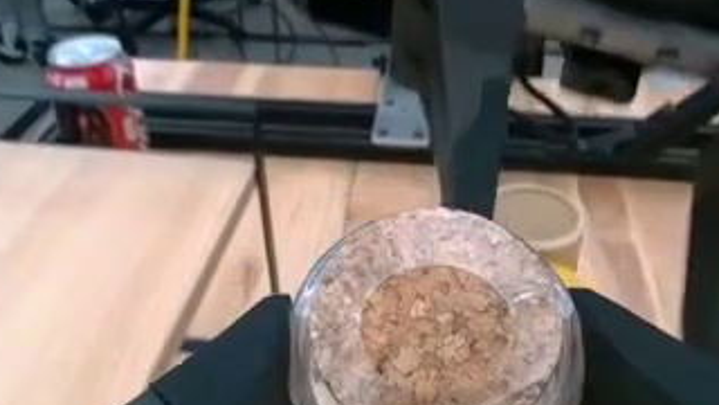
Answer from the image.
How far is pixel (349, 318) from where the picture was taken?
8.6 centimeters
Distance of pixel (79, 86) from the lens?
53.6 centimeters
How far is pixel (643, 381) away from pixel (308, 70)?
73.6 centimeters
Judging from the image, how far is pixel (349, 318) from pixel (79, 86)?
50.4 centimeters
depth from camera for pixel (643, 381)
7.4 centimeters
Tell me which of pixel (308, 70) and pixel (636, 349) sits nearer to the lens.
pixel (636, 349)
